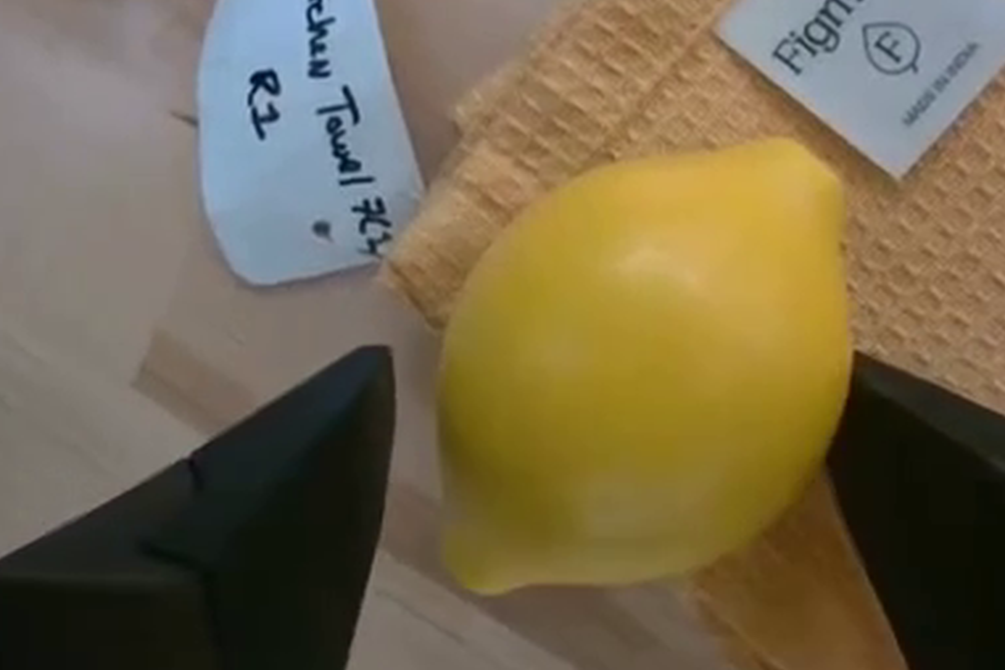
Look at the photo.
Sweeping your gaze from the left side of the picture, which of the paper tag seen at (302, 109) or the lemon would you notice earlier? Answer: The paper tag.
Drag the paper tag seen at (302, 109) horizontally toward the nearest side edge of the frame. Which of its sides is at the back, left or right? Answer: Right.
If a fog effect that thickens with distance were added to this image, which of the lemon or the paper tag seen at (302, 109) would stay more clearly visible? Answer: The lemon.
